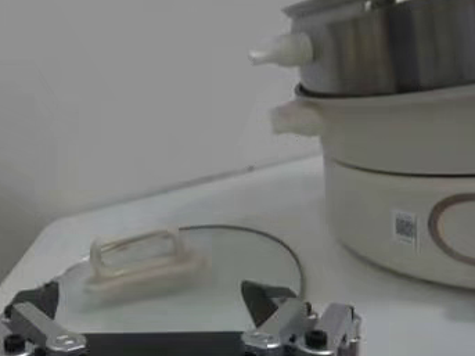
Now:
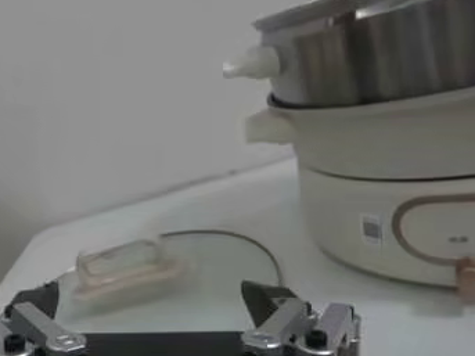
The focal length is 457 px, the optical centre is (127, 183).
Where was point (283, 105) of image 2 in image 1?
[312, 95]
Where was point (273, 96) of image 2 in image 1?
[301, 86]
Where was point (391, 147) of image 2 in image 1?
[432, 140]
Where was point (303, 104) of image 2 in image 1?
[335, 93]
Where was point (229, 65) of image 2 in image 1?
[256, 52]
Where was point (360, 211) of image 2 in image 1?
[393, 208]
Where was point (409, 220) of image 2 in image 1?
[447, 219]
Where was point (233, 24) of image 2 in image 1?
[258, 16]
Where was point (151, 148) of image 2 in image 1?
[168, 141]
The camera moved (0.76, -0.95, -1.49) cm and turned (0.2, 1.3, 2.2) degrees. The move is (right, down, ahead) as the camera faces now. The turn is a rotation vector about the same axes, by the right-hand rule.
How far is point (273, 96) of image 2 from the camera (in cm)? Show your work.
Match in image 1: (301, 86)
Lens distortion: small
Without the rotation = (301, 86) rotated by (-0.2, -1.3, -2.2) degrees = (285, 82)
Parallax in y = 82 − 96 = -14 px
Pixels from centre = 82 − 183 = -101 px
Depth = (focal length × move down − pixels from centre × move ahead) / parallax = (457 × (-0.95) − (-101) × (-1.49)) / (-14) = (-434.15 − 150.49) / (-14) = -584.64 / (-14) = 41.8 cm
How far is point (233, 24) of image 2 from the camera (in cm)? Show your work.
Match in image 1: (258, 16)
Lens distortion: small
Without the rotation = (258, 16) rotated by (-0.2, -1.3, -2.2) degrees = (240, 14)
Parallax in y = 14 − 24 = -10 px
Pixels from centre = 14 − 183 = -169 px
Depth = (focal length × move down − pixels from centre × move ahead) / parallax = (457 × (-0.95) − (-169) × (-1.49)) / (-10) = (-434.15 − 251.81) / (-10) = -685.96 / (-10) = 68.6 cm
